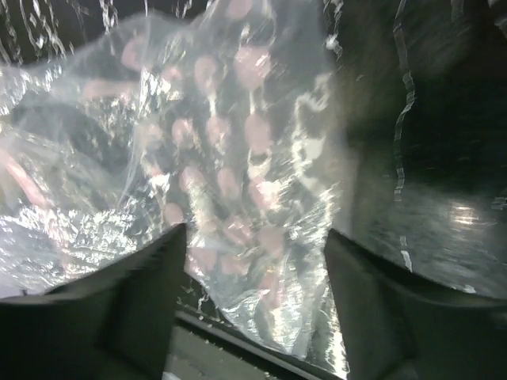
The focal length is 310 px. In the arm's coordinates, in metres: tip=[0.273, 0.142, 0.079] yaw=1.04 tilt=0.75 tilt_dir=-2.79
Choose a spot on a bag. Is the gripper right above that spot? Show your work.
Bag: pixel (253, 197)
Going straight down, the gripper lands at: (318, 185)
Error right in the picture: about -0.051 m
Error up in the picture: about -0.022 m
Picture right, in the arm's axes = (cos(yaw), sin(yaw)) = (cos(1.04), sin(1.04)) = (0.506, 0.862)
Picture up, in the arm's axes = (-sin(yaw), cos(yaw)) = (-0.862, 0.506)
Move = error right * picture right + error up * picture up = -0.051 * (0.506, 0.862) + (-0.022) * (-0.862, 0.506) = (-0.007, -0.055) m
Target = tip + move = (0.273, 0.142) + (-0.007, -0.055) = (0.266, 0.087) m
Distance to move = sqrt((-0.007)^2 + (-0.055)^2) = 0.055 m
Lined up (within 0.02 m)? 0.055 >= 0.02, so no
